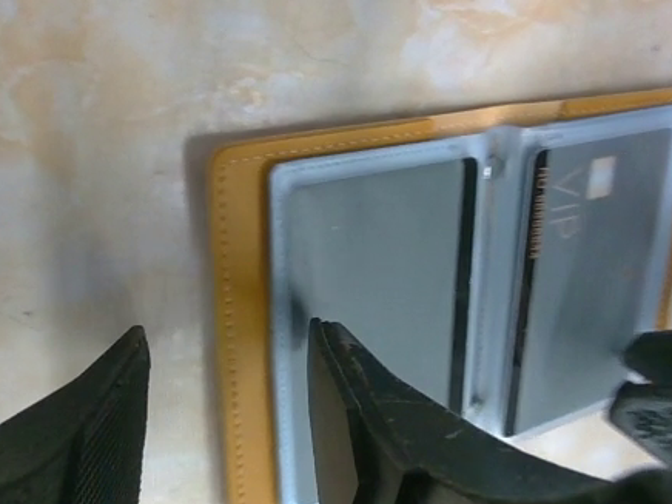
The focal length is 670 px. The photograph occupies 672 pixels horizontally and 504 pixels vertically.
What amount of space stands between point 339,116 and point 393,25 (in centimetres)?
2.4

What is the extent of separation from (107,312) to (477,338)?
0.100 meters

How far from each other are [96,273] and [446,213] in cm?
8.7

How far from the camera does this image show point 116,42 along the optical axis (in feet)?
0.416

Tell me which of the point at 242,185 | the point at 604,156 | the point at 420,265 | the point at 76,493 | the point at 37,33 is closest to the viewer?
the point at 76,493

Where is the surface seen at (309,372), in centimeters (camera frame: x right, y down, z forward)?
(-0.7, 2.8, 15.4)

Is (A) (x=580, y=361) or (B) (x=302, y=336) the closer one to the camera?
(B) (x=302, y=336)

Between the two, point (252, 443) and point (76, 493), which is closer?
point (76, 493)

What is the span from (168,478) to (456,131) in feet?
0.370

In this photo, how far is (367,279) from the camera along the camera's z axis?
166 millimetres

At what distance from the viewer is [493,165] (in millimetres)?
176

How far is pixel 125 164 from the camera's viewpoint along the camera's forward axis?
0.135 meters

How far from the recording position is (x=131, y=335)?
0.446 ft

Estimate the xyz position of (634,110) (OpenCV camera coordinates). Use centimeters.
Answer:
(8.2, -4.0, 20.0)

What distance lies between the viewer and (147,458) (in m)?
0.158

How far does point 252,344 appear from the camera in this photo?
15.8cm

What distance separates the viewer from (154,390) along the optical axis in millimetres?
154

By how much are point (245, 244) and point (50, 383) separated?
0.175 feet

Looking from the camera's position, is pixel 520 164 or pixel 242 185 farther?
pixel 520 164

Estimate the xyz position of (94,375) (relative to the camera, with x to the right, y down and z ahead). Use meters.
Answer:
(-0.041, 0.021, 0.108)

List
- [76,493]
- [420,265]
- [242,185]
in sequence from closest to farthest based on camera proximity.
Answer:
[76,493], [242,185], [420,265]

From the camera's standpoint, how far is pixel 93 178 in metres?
0.132
